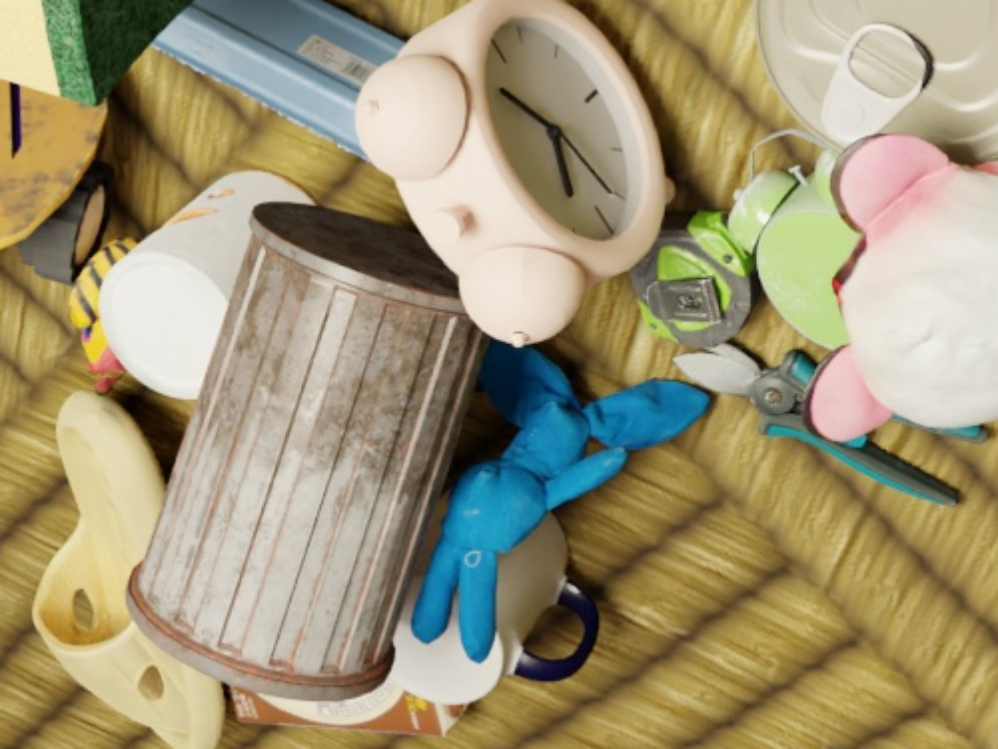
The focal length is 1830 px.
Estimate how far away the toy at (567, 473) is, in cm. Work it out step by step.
Edges: (557, 365), (472, 662)
Real span ≈ 14.8 cm
Span in pixels = √((557 - 472)² + (662 - 365)²) = 309 px
Depth = focal length · real span / span in pixels = 1830 · 14.8 / 309 = 87.7 cm
